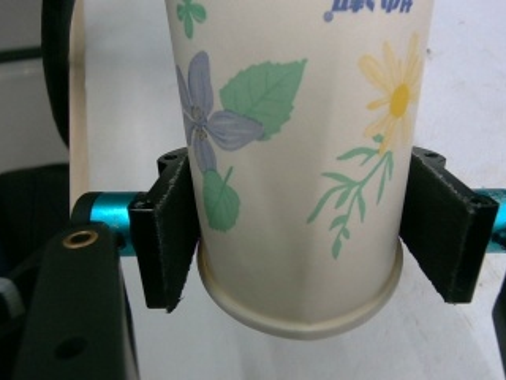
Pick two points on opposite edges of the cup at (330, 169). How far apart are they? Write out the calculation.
Actual size ≈ 5.3 cm
Endpoints: (190, 169), (408, 169)
Apparent size = 408 - 190 = 218 px
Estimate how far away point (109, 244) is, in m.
0.070
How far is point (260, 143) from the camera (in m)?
0.069
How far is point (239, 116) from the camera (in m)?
0.068
